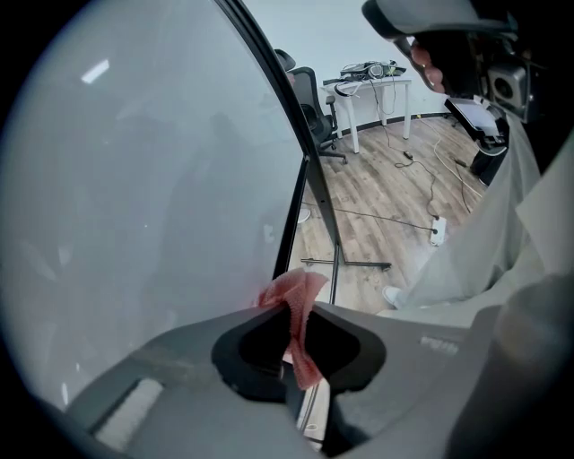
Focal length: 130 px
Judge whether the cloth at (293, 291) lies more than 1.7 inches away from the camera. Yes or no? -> Yes
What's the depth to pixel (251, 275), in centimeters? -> I'd say 11.2 centimeters.
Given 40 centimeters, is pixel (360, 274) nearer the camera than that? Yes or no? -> No
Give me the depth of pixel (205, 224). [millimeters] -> I'd say 79 millimeters.
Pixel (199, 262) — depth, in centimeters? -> Close to 7.3 centimeters.
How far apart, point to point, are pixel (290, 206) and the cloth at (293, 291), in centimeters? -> About 11.0 centimeters, straight-line.
